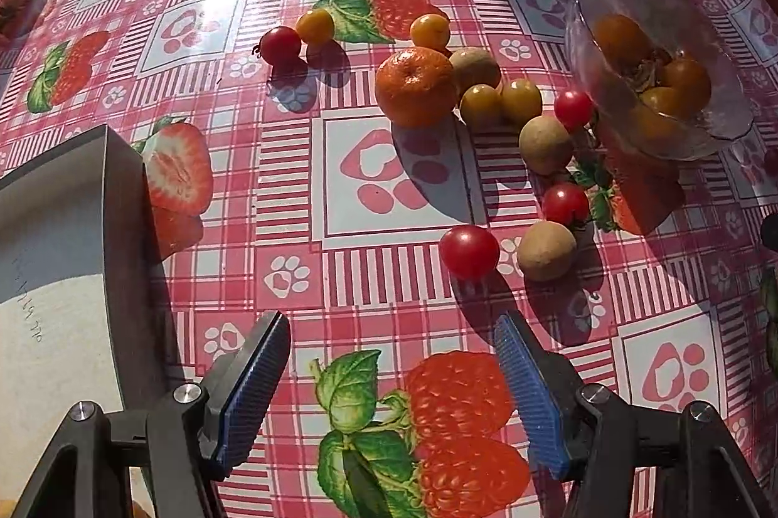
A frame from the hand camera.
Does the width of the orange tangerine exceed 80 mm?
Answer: no
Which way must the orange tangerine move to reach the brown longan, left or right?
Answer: right
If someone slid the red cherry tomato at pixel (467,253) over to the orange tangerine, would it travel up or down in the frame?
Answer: up
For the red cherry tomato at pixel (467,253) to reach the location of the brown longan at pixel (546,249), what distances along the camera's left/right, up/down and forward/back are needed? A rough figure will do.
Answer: right by 31 mm, up by 1 mm, back by 3 mm
